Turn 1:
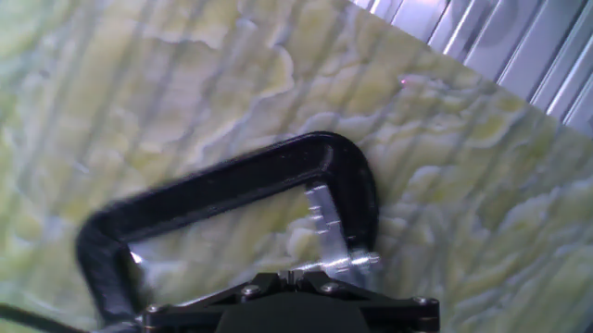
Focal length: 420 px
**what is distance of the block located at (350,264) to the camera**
34.2 cm.

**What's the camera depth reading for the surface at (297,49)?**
38.6 cm.

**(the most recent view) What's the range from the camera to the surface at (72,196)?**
40.6 cm.

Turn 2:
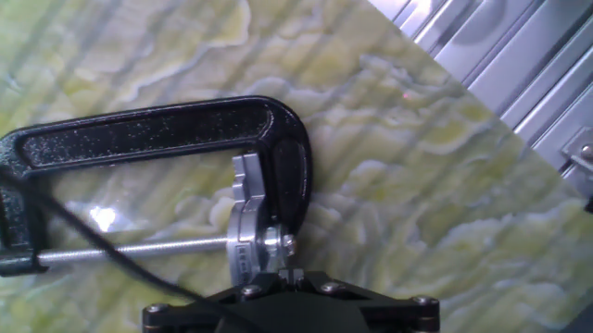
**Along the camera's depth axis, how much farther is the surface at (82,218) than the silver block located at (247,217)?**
7.7 cm.

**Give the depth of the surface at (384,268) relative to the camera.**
39.6 cm.

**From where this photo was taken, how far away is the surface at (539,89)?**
36.2 cm.

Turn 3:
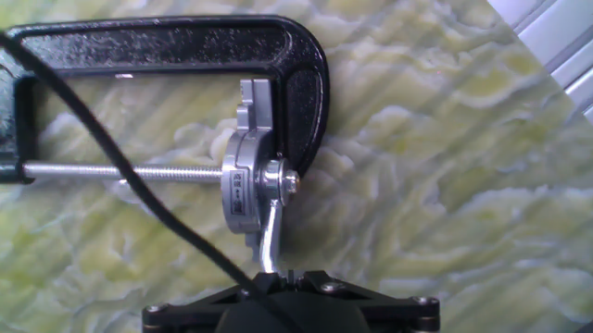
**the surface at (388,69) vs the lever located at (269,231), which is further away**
The surface at (388,69).

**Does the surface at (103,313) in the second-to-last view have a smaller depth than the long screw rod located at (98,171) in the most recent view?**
No.

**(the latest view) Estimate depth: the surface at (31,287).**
40.6 cm.

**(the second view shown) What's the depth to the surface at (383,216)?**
38.6 cm.

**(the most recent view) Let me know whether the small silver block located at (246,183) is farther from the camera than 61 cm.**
No.

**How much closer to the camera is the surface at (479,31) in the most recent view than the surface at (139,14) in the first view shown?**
5.9 cm.

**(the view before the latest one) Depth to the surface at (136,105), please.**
37.6 cm.

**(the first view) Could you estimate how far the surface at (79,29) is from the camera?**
37.7 cm.

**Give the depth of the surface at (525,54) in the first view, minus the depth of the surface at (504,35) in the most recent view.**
8.0 cm.

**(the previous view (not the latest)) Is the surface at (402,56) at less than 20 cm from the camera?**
No.

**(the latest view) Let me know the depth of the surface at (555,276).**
35.0 cm.

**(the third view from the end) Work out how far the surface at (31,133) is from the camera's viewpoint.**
39.3 cm.

